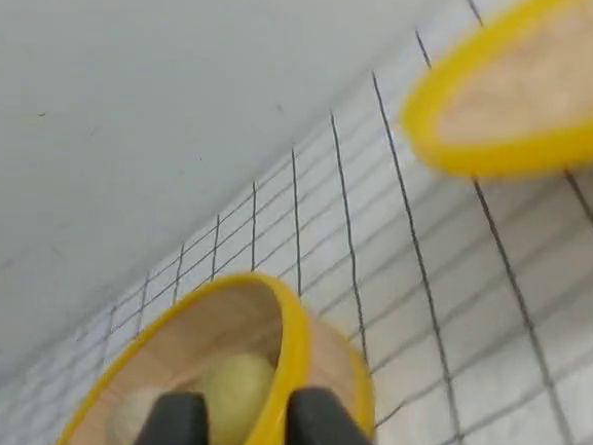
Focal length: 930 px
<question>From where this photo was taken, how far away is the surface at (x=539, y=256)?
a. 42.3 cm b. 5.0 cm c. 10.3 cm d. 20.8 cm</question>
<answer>a. 42.3 cm</answer>
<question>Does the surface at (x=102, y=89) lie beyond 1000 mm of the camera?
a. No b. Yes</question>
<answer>a. No</answer>
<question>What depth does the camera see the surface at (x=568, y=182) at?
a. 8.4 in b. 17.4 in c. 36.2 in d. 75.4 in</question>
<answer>b. 17.4 in</answer>
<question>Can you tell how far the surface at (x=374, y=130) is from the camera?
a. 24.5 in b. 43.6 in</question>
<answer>a. 24.5 in</answer>
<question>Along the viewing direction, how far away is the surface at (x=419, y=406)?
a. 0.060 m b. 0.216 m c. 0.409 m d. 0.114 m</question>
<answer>c. 0.409 m</answer>
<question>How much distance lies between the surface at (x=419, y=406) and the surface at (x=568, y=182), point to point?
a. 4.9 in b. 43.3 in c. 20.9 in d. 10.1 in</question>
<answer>a. 4.9 in</answer>
